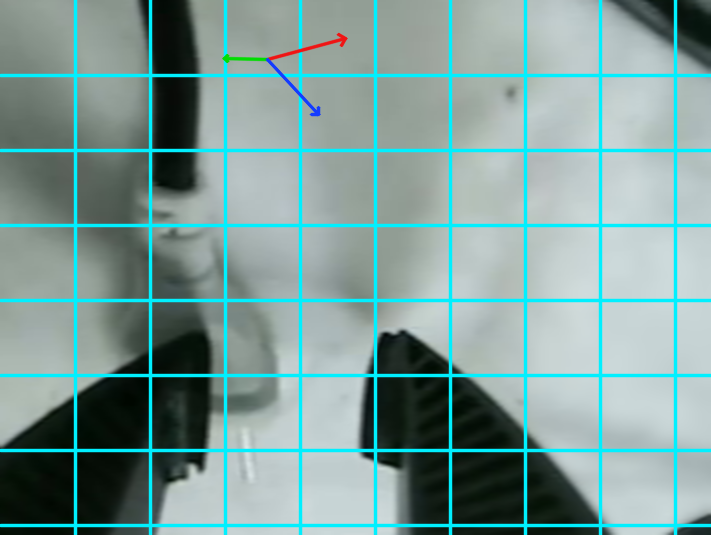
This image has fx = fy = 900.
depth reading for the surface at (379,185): 110 mm.
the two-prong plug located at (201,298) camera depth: 118 mm.
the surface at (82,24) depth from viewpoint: 94 mm.
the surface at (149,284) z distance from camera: 117 mm.
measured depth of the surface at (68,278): 120 mm.
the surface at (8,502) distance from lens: 92 mm.
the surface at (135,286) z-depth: 120 mm.
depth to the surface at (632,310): 125 mm.
